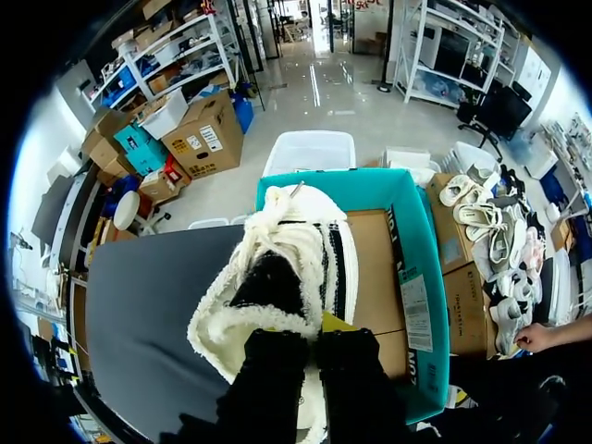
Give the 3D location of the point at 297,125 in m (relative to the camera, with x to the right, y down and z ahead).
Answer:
(-0.110, -1.069, 1.668)

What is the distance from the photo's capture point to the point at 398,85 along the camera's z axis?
1.877 m

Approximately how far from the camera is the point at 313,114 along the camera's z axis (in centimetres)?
173.3

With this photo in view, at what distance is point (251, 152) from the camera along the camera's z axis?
1.568m

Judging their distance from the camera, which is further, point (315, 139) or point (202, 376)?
point (315, 139)

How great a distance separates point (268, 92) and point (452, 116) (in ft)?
8.243

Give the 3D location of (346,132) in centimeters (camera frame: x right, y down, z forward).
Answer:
(34.4, -94.0, 157.7)

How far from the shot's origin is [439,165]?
1.369 m

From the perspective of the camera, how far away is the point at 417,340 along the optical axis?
228 millimetres

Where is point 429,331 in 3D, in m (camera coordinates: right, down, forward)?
(0.161, 0.128, 0.199)

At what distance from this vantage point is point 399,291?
12.41 inches

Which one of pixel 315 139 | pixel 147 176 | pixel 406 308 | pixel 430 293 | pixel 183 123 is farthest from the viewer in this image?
pixel 147 176

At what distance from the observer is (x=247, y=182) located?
143.7 centimetres

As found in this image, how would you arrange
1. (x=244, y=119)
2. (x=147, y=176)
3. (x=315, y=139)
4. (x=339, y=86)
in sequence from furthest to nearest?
(x=339, y=86)
(x=244, y=119)
(x=147, y=176)
(x=315, y=139)

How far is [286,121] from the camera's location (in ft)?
5.607

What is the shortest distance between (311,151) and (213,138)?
927mm

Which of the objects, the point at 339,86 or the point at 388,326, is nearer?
the point at 388,326

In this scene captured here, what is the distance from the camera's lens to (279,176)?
0.265 m

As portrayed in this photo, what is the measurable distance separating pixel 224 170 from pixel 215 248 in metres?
1.373

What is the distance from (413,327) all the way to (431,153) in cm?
178.7

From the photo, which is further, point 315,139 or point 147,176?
point 147,176

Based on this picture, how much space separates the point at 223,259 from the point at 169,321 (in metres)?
0.207

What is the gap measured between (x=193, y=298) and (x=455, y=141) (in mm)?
2461
